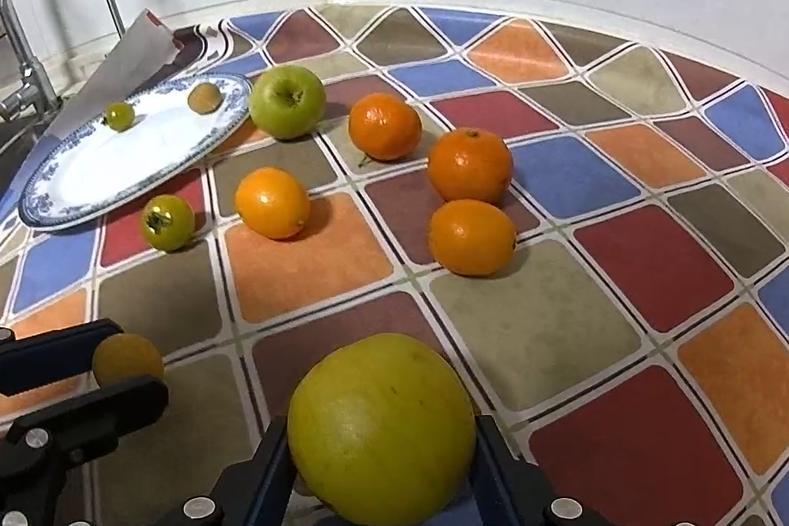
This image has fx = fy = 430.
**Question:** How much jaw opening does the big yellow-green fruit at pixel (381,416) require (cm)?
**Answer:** around 4.5 cm

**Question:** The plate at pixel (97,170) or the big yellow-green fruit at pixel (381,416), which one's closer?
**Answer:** the big yellow-green fruit

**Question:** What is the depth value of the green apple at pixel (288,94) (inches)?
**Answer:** around 9.3 in

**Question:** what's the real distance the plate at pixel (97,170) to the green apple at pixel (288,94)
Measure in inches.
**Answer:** around 7.1 in

